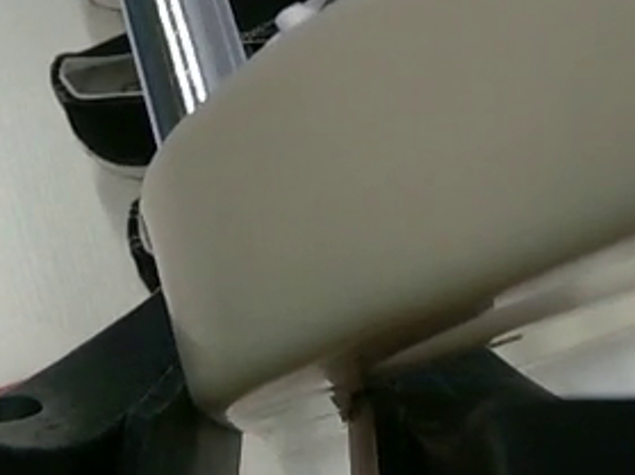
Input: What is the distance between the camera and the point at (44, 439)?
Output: 6.4 centimeters
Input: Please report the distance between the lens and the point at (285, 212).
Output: 8.0 centimeters
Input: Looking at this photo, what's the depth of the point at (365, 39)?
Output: 7.3 centimeters
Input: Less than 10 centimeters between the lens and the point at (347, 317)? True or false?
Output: True
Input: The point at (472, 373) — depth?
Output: 8.5 centimeters
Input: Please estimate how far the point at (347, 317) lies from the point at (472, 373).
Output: 1.4 centimeters
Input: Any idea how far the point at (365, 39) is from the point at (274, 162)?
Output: 1.4 centimeters
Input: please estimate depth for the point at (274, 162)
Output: 8.0 centimeters
